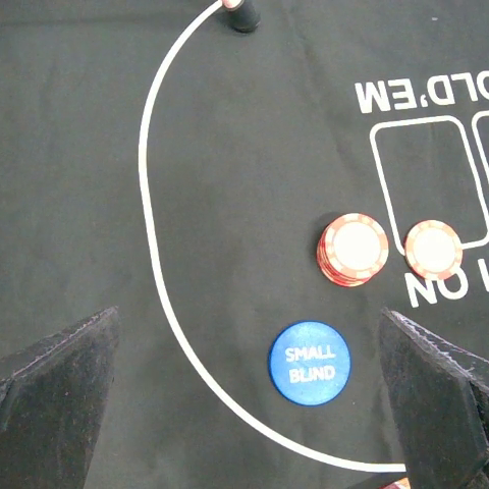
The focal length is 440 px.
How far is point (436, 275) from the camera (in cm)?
28.1
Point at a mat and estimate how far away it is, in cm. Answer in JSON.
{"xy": [240, 153], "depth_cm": 28.0}
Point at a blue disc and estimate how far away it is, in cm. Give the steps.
Position in the image: (310, 363)
Endpoints: (310, 321), (310, 405)
Apparent span = 405 - 321 = 84 px
Physical span ≈ 4.8 cm
Depth = focal length × physical span / apparent span = 440 × 4.8 / 84 = 25.1 cm
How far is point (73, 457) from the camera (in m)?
0.111
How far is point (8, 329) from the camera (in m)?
0.239
